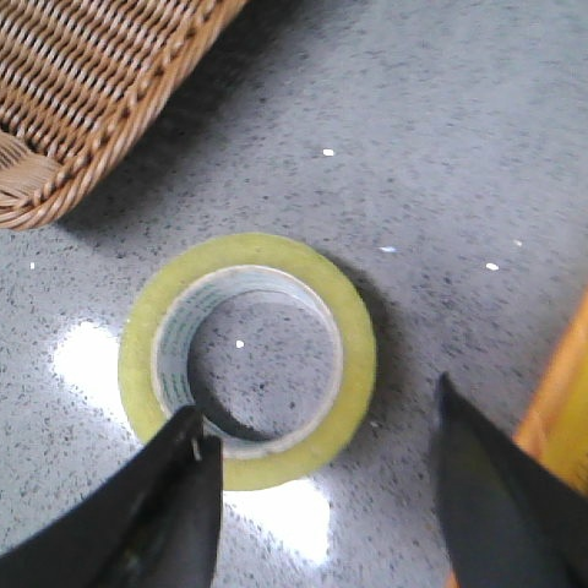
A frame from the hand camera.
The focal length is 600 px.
side-to-side offset of the tape at <224, 268> from fingertips
(in cm) Answer in JSON. Use signs: + is left. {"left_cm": 4.1}
How far is the brown basket at <42, 91> from the tool's pointing line, up or down, in the wrist camera image? (in cm) Answer in JSON. Positive means up. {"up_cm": 5.2}
Which way must you shift to be aligned with the brown basket at <42, 91>: left or right? Answer in JSON. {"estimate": "left"}
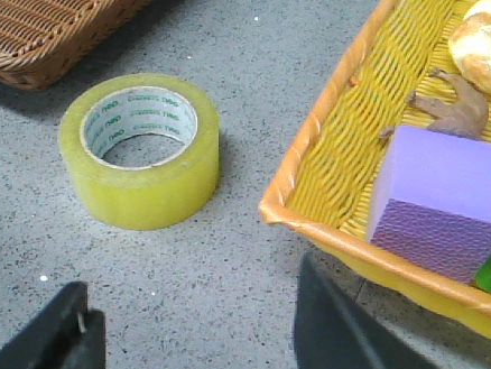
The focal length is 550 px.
side-to-side offset of the purple block at <441, 213> from fingertips
(in cm) Answer in JSON. Count left as positive. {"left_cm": -12.8}
Which way must you shift to be aligned with the tape at <151, 196>: left or right? Answer in JSON. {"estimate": "left"}
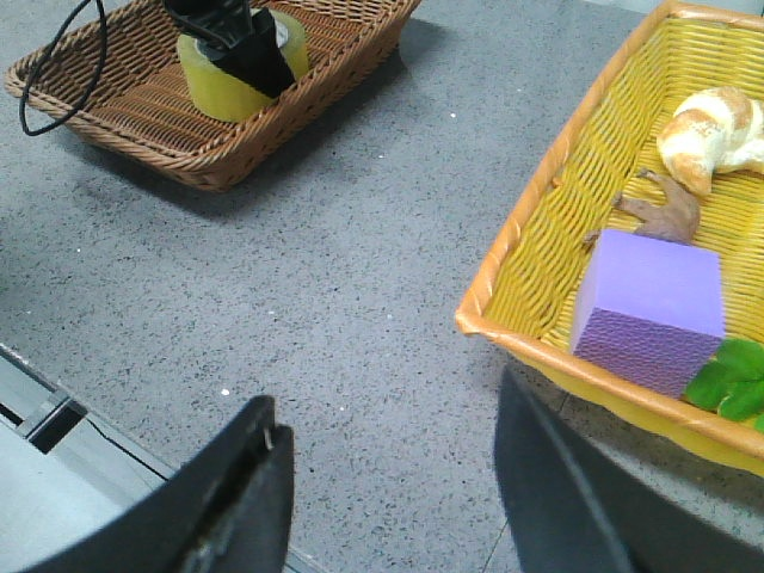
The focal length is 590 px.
side-to-side offset of the green leaf at <738, 355> from fingertips
(in cm) Answer in JSON. Positive means left. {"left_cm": -18.1}
Which way must you shift to be aligned with the purple block at <648, 321>: left or right? Answer in JSON. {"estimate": "right"}
